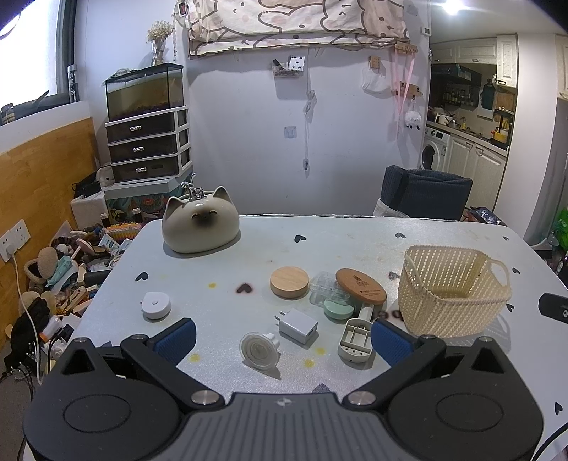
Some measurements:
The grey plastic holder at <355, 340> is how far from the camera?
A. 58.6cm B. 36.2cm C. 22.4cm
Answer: B
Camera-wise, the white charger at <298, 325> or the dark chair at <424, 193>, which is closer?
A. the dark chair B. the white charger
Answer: B
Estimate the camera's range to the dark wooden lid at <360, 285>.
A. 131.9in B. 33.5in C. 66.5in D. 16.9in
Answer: D
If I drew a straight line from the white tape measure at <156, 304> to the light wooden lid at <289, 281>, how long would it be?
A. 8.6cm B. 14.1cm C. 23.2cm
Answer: C
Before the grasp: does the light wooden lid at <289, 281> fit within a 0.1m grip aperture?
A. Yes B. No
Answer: A
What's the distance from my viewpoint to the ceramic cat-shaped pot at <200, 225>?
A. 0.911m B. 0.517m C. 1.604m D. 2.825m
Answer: B
